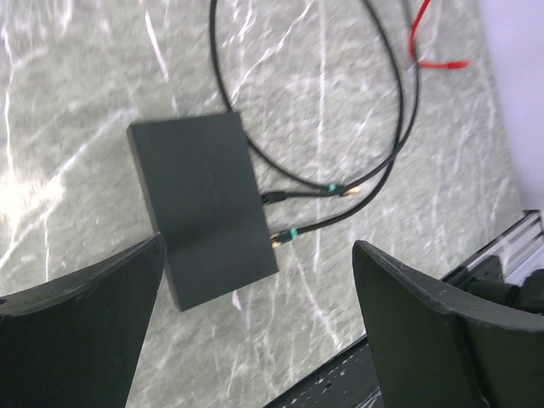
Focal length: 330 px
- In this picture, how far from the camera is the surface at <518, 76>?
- It's roughly 610 millimeters from the lens.
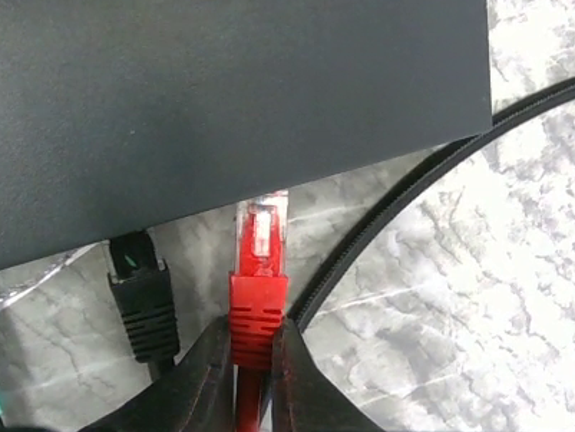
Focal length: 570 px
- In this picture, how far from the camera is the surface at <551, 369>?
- It's roughly 200 millimeters from the lens.
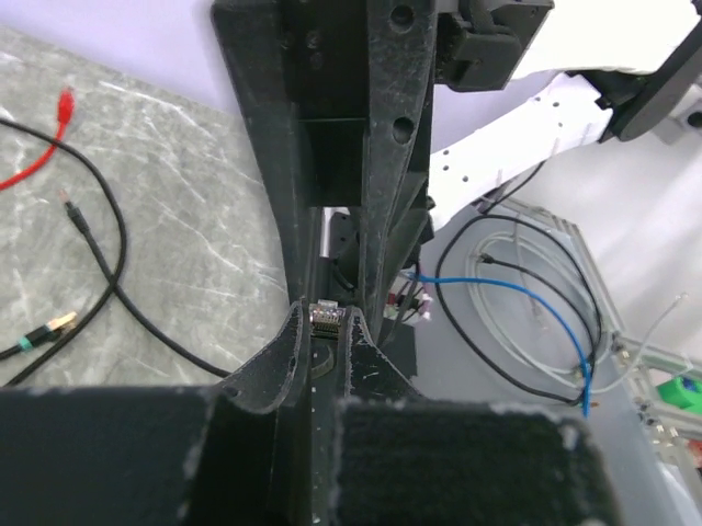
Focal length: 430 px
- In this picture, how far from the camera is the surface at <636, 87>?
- It's roughly 376 millimeters from the lens.
